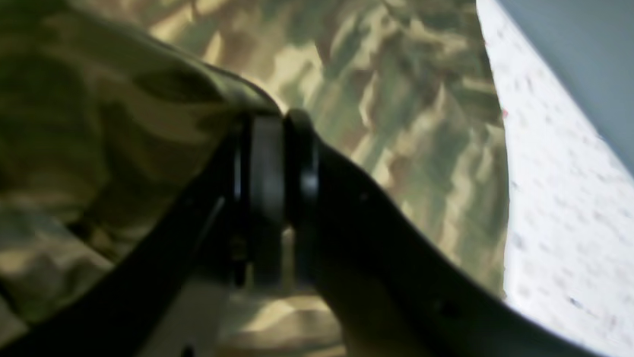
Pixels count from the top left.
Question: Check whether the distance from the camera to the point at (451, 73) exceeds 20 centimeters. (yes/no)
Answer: Yes.

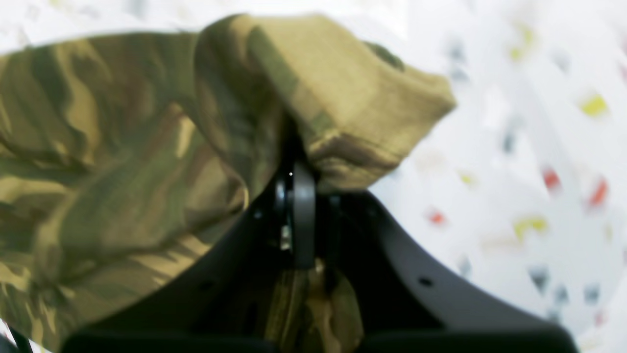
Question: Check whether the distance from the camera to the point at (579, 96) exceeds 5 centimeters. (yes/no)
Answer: Yes.

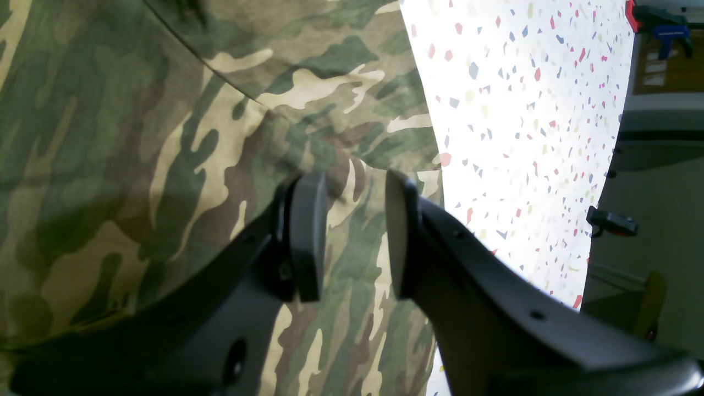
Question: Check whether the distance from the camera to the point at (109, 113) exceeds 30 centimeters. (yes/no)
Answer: No.

